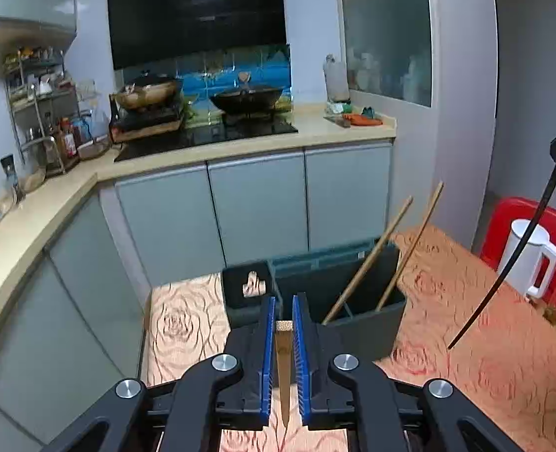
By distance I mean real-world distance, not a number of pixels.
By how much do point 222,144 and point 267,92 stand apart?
30.3 cm

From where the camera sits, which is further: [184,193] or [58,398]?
[184,193]

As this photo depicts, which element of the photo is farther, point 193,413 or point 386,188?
point 386,188

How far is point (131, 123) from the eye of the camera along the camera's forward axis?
106.8cm

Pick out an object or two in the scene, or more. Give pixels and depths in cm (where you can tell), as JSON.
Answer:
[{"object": "grey utensil holder", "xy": [372, 322], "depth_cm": 33.3}, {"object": "light wooden chopstick", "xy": [283, 376]}]

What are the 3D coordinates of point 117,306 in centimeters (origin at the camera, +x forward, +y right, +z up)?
(103.4, -62.1, -30.9)

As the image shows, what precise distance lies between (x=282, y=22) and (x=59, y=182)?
1.22 meters

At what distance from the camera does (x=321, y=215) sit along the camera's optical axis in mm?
1269

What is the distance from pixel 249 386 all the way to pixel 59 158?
1317 mm

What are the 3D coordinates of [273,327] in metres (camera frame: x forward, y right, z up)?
(0.103, -0.001, -0.035)

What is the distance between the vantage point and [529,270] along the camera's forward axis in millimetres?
643

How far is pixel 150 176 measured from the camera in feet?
3.44

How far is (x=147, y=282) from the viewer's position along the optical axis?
1.27 metres

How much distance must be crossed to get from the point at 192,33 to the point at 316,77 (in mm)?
698

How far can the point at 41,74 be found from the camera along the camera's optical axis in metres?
0.94

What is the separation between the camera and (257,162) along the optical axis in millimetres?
1106

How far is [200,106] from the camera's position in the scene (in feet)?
4.83

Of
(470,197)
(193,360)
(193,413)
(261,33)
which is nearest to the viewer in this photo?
(193,413)
